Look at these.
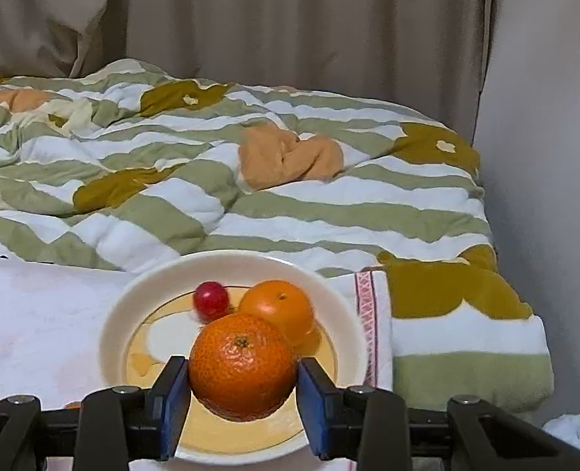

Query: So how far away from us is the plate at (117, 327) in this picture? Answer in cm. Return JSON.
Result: {"value_cm": 35.0}
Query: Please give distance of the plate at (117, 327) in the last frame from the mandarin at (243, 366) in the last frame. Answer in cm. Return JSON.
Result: {"value_cm": 25.2}
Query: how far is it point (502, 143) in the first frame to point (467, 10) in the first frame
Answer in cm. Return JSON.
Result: {"value_cm": 39.1}
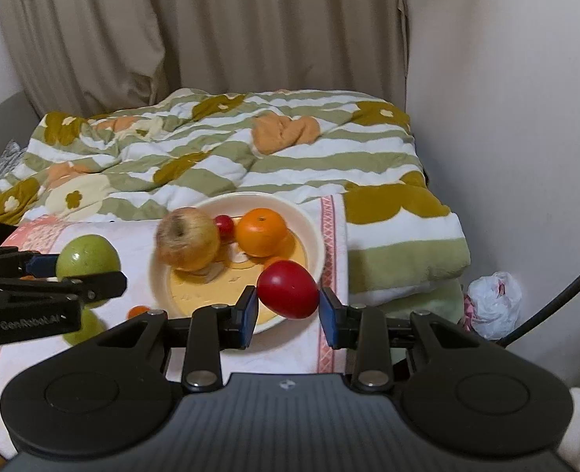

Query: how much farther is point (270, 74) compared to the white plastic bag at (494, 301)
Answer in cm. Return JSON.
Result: {"value_cm": 73.1}
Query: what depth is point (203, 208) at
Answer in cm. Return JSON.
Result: {"value_cm": 37.0}
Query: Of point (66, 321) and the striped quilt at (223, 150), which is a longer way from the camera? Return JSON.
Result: {"value": "striped quilt at (223, 150)"}
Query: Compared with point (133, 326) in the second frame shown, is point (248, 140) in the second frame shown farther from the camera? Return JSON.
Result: {"value": true}
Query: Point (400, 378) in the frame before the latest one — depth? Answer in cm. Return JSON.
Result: {"value_cm": 51.3}
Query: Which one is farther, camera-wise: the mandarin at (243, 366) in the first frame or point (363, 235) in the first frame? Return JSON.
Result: {"value": "point (363, 235) in the first frame"}
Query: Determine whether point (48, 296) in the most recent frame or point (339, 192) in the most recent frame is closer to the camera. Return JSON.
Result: {"value": "point (48, 296) in the most recent frame"}
